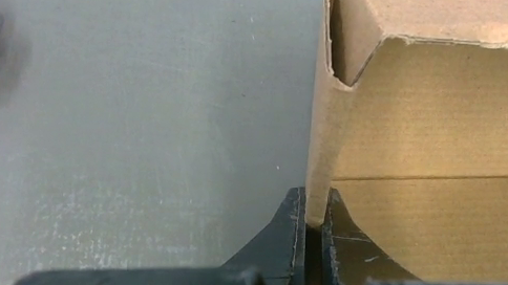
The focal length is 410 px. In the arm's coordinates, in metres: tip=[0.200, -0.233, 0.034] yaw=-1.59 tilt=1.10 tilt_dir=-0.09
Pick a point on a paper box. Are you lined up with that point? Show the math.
Paper box: pixel (475, 135)
Where the gripper would land, going straight down: (308, 204)
Error right in the picture: about 0.063 m
Error up in the picture: about 0.024 m
Picture right, in the arm's axes = (cos(yaw), sin(yaw)) = (cos(-1.59), sin(-1.59)) = (-0.019, -1.000)
Picture up, in the arm's axes = (-sin(yaw), cos(yaw)) = (1.000, -0.019)
Move = error right * picture right + error up * picture up = 0.063 * (-0.019, -1.000) + 0.024 * (1.000, -0.019) = (0.023, -0.063) m
Goal = tip + move = (0.200, -0.233) + (0.023, -0.063) = (0.223, -0.296) m
Distance to move = sqrt(0.023^2 + (-0.063)^2) = 0.067 m
Lined up (within 0.02 m)? 0.067 >= 0.02, so no
